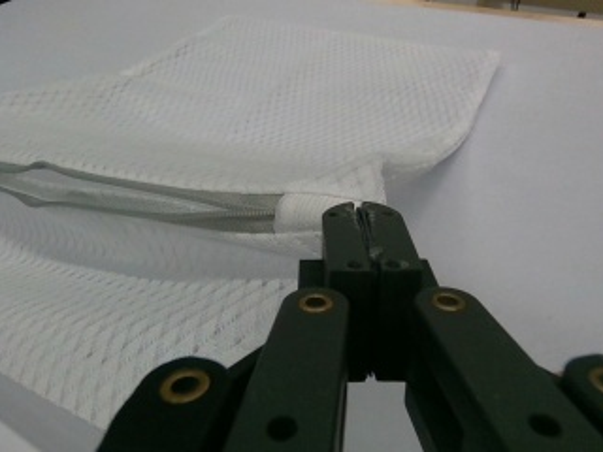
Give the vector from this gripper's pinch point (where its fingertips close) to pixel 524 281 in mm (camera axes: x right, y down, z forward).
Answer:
(84, 19, 68)

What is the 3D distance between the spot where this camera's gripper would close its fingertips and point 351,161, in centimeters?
15.0

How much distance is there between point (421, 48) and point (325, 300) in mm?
348

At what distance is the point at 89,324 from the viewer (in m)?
0.20

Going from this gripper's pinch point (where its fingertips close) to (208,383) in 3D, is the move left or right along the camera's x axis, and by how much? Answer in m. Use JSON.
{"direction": "left", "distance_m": 0.031}

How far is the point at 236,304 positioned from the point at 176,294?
32mm

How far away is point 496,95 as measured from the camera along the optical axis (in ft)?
0.95

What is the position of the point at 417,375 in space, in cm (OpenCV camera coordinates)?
(2.1, 2.8, 7.4)

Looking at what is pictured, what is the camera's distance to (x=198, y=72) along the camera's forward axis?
37.1 cm

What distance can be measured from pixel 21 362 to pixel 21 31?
489 millimetres

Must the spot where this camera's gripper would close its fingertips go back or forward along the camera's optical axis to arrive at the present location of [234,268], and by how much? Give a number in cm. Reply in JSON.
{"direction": "forward", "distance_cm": 8.5}

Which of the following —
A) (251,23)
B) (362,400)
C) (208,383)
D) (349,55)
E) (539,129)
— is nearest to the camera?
(208,383)

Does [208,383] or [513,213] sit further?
[513,213]

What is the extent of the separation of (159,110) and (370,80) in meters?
0.17

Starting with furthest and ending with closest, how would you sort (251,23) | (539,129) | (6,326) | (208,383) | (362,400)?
(251,23) > (539,129) > (6,326) > (362,400) > (208,383)

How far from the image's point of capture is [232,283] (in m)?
0.20

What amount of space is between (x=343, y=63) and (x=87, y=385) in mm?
300

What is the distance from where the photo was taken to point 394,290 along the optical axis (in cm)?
8.0

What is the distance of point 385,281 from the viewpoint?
0.08m

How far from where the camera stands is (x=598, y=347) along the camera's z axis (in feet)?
0.50

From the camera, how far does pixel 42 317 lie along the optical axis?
0.20 meters

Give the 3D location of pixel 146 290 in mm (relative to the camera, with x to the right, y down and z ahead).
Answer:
(-75, 32, 206)

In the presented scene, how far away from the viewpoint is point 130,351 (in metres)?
0.18

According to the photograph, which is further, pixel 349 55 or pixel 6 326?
pixel 349 55

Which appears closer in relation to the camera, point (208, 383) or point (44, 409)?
point (208, 383)

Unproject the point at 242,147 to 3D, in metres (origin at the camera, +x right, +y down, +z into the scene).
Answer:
(-0.039, -0.052, 0.279)

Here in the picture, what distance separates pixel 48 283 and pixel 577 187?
29.0cm
